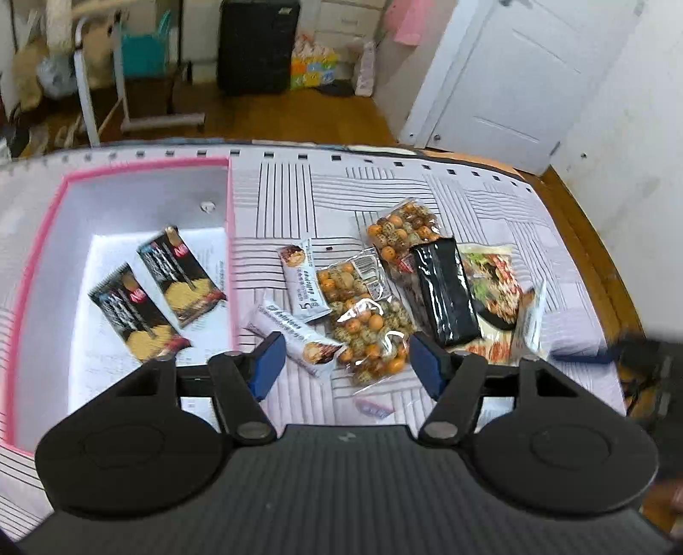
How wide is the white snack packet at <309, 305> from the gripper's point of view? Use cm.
Maybe 3.4 centimetres.

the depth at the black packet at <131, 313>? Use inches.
Depth: 10.8 inches.

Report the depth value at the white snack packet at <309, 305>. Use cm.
About 31.9 centimetres from the camera.

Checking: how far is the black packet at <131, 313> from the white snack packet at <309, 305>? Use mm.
It comes to 192 millimetres.

